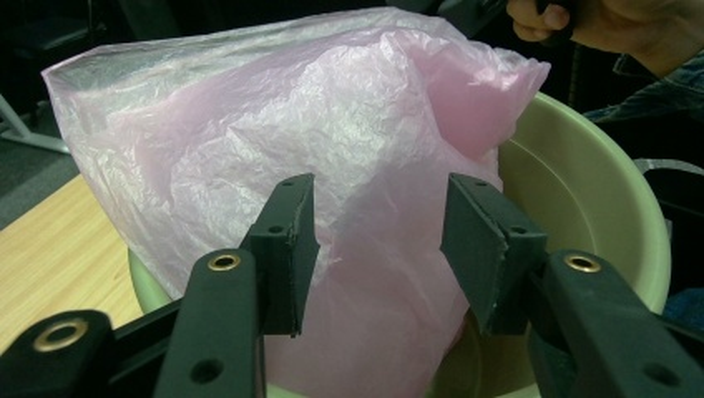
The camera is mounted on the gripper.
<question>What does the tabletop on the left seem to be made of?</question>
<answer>wood</answer>
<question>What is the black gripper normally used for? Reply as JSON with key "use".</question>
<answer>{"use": "grasping and holding objects"}</answer>
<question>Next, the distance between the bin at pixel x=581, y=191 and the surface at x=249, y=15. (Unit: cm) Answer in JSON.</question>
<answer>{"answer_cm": 138.3}</answer>
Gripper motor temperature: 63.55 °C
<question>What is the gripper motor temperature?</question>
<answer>63.55 °C</answer>
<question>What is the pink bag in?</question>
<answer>a light green bin</answer>
